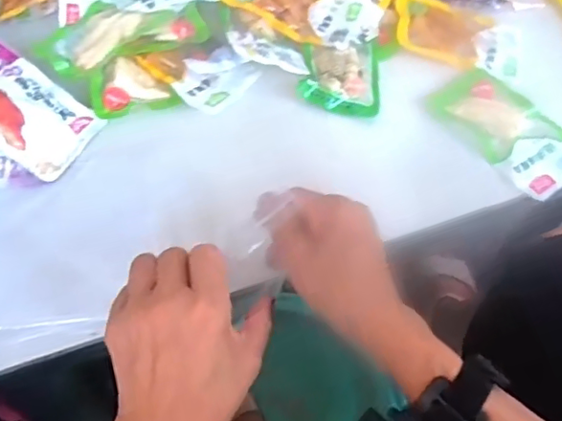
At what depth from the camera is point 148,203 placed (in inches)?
17.88

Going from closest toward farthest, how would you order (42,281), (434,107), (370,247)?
1. (370,247)
2. (42,281)
3. (434,107)

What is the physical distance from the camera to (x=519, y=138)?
505 mm

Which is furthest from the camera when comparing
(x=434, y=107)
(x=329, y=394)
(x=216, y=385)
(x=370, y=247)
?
(x=329, y=394)

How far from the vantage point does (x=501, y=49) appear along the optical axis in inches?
22.31

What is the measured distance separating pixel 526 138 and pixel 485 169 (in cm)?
5.1

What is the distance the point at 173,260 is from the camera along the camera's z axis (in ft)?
1.158

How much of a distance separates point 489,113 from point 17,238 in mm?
417

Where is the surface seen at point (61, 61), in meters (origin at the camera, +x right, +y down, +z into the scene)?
(-0.195, -0.132, 0.497)

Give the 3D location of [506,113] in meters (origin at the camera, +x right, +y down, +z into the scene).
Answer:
(0.209, -0.090, 0.516)

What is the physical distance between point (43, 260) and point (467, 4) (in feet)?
1.588

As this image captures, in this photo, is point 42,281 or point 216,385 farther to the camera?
point 42,281

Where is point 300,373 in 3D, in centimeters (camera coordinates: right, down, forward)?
(2.4, 20.5, 71.8)

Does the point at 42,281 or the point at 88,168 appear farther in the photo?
the point at 88,168

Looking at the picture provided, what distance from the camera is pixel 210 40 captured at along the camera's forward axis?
53.0 centimetres

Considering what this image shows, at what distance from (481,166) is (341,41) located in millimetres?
173

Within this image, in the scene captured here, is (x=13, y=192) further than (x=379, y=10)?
No

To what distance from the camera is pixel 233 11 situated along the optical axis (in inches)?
21.47

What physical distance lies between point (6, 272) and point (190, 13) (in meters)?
0.278

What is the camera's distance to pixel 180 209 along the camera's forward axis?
0.449 metres

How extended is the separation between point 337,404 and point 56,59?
0.512 m

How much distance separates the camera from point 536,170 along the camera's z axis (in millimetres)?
496

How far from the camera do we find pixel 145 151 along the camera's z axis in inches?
18.89
